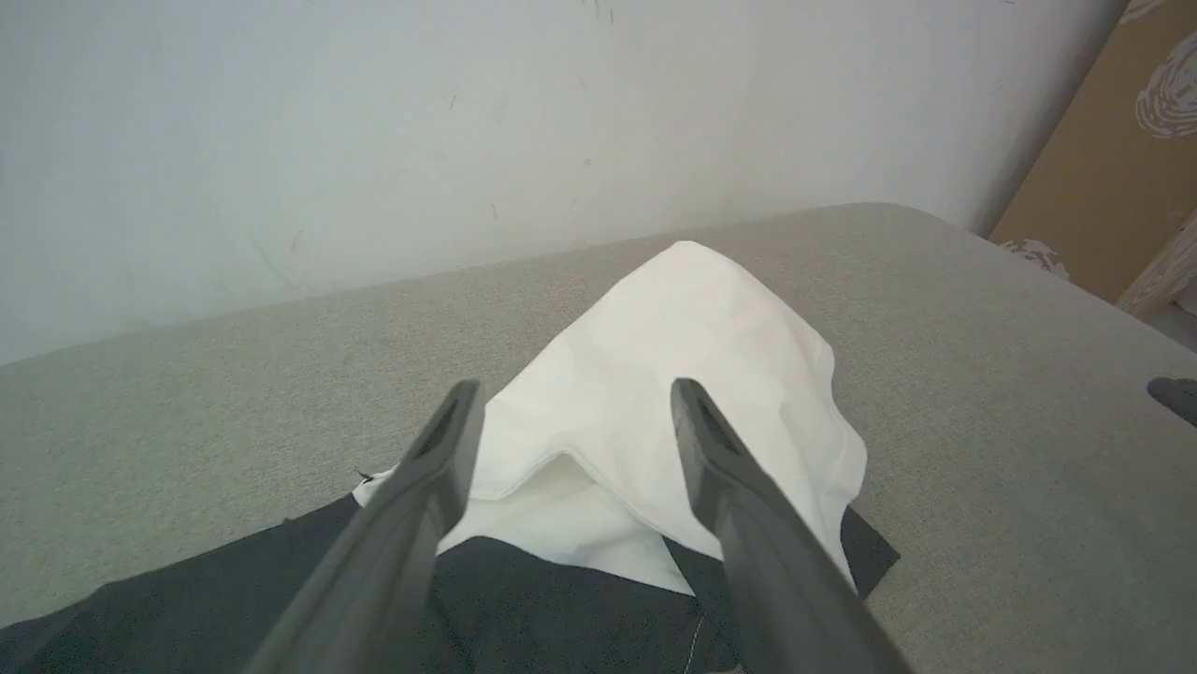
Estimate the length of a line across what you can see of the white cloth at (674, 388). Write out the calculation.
Actual size: about 19.2 cm
Endpoints: (642, 581), (699, 245)
Apparent size = sqrt((699 - 642)^2 + (581 - 245)^2) = 341 px
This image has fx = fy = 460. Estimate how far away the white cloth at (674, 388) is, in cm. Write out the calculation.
Depth = focal length * actual size / apparent size = 460 * 19.2 / 341 = 25.9 cm
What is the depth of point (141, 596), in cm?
20.0
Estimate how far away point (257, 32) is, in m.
0.396
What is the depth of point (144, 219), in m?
0.455
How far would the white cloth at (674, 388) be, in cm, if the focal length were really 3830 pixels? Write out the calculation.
Depth = focal length * actual size / apparent size = 3830 * 19.2 / 341 = 215.6 cm
